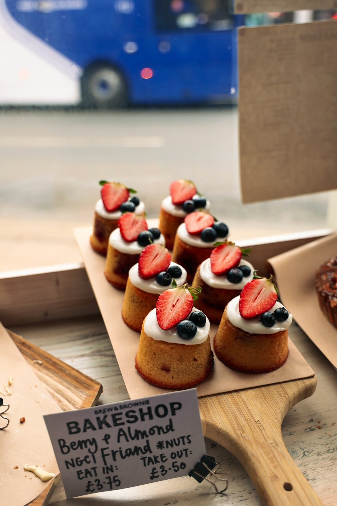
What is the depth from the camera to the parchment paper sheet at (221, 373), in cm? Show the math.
Edge pixels: (76, 238), (314, 374)
Real size parallel to the image plane ≈ 22.4 cm
Size in pixels = √((314 - 76)² + (374 - 238)²) = 274 px
Focal length ≈ 840 px
Depth = focal length × real size / size in pixels = 840 × 22.4 / 274 = 68.7 cm
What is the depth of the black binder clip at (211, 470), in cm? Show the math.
Edge pixels: (195, 465), (227, 488)
Real size parallel to the image plane ≈ 3.0 cm
Size in pixels = √((227 - 195)² + (488 - 465)²) = 39 px
Depth = focal length × real size / size in pixels = 840 × 3.0 / 39 = 64.6 cm
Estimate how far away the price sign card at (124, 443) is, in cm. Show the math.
Edge pixels: (54, 455), (202, 428)
Real size parallel to the image plane ≈ 10.8 cm
Size in pixels = √((202 - 54)² + (455 - 428)²) = 150 px
Depth = focal length × real size / size in pixels = 840 × 10.8 / 150 = 60.5 cm
